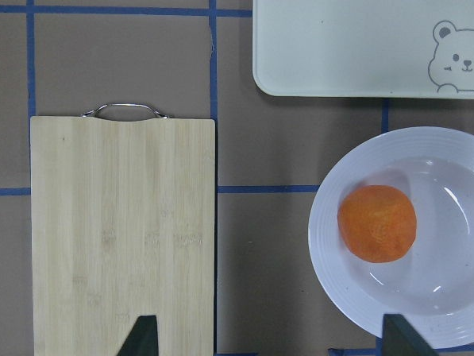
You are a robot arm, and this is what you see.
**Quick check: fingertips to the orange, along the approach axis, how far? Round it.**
29 cm

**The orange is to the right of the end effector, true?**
yes

